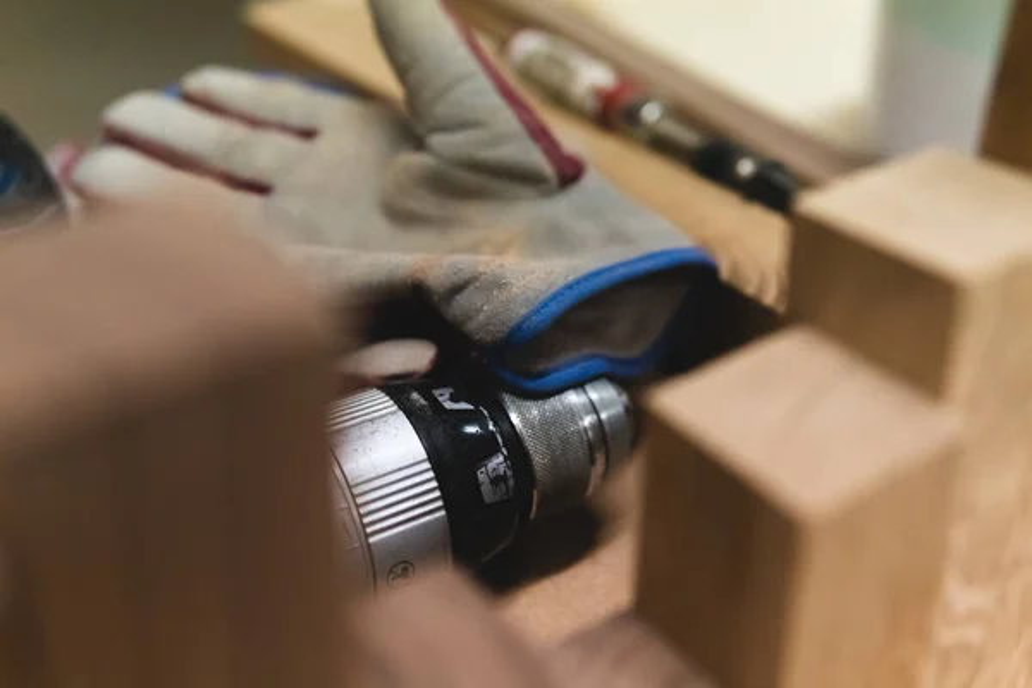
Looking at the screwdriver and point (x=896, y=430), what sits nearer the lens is point (x=896, y=430).
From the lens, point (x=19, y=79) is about 1229 millimetres away.
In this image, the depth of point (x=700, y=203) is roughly 888 millimetres.
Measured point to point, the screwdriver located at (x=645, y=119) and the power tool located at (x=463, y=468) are 309 millimetres apart.
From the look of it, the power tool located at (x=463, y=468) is 698 millimetres from the camera.
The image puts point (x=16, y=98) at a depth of 1224 millimetres.
